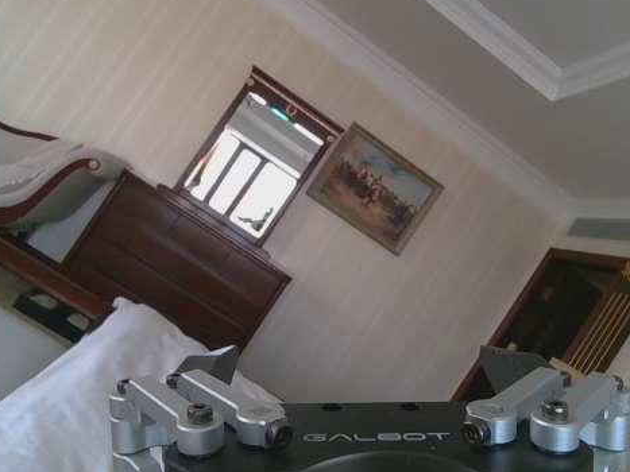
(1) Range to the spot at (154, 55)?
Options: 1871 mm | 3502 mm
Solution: 3502 mm
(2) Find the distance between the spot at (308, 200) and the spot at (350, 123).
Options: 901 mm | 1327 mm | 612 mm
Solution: 612 mm
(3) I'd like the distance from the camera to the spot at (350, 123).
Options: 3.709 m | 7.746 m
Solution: 3.709 m
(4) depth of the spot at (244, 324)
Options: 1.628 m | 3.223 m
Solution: 3.223 m
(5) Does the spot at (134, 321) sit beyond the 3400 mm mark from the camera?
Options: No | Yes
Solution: No
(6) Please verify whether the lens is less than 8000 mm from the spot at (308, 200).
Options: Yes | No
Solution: Yes
